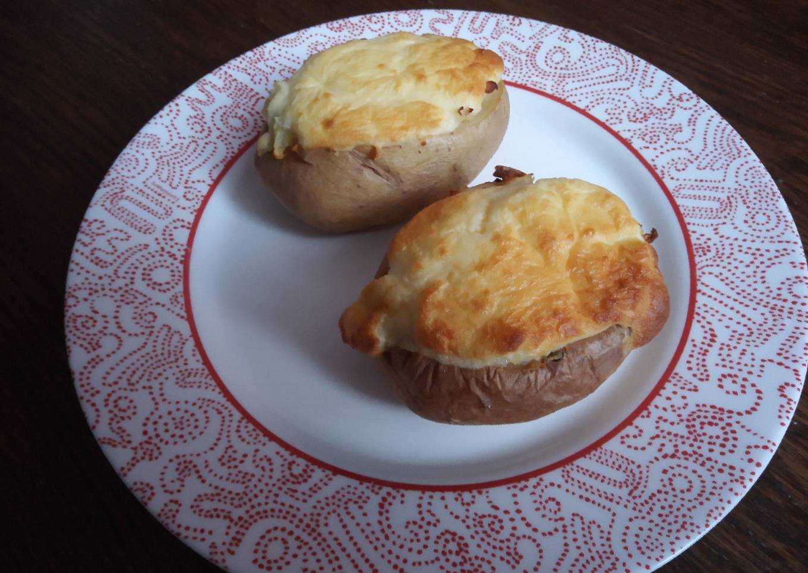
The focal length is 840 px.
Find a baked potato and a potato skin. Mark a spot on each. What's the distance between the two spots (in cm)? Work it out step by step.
Baked potato: pixel (509, 301), depth ≈ 27.0 cm
Potato skin: pixel (381, 175), depth ≈ 31.5 cm
Difference across the image ≈ 6.2 cm
Depth difference = 31.5 - 27.0 = 4.5 cm
Distance = √(difference across the image² + depth difference²) = √(6.2² + 4.5²) = 7.7 cm
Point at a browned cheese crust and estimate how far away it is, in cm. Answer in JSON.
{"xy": [381, 129], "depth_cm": 30.5}
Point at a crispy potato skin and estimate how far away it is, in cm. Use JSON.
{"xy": [501, 381], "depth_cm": 27.1}
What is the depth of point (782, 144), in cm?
38.4
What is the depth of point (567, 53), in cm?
39.1
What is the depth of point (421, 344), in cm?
27.4
